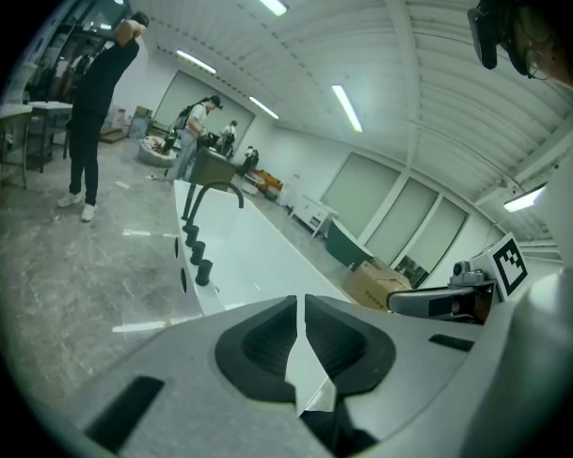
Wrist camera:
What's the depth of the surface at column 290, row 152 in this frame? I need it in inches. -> Roughly 197.5 in
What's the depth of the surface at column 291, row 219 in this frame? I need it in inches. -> Roughly 153.7 in
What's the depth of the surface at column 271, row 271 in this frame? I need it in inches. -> Roughly 42.9 in
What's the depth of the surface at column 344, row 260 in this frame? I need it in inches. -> Roughly 114.6 in
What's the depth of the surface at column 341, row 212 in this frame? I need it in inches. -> Roughly 146.6 in
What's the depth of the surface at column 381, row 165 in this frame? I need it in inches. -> Roughly 122.7 in
